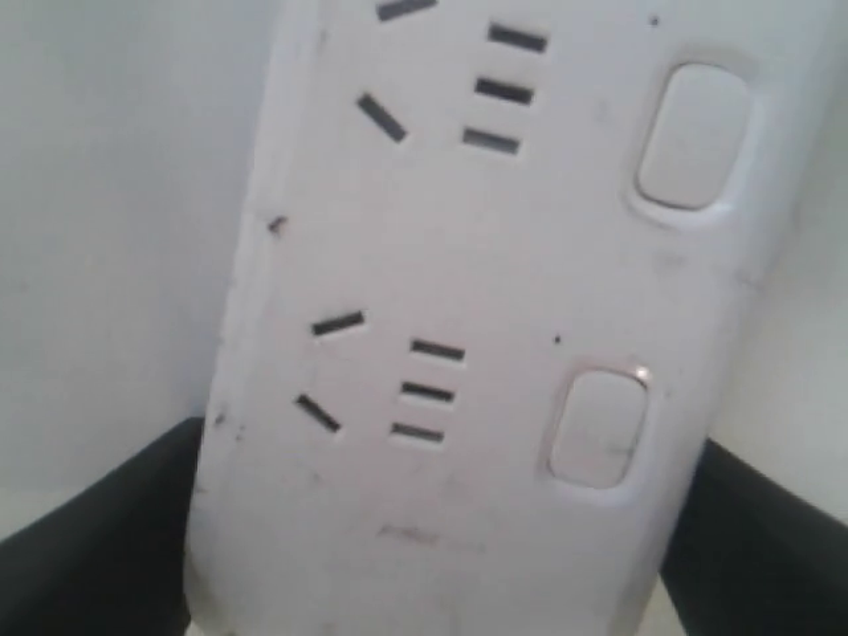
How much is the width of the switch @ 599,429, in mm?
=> 10 mm
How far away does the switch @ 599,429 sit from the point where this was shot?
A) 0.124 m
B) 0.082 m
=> B
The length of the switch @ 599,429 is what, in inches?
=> 0.6 in
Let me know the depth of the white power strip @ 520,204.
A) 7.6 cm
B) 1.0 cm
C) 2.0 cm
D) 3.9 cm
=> A
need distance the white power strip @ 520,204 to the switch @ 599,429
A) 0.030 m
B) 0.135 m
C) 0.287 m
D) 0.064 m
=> A
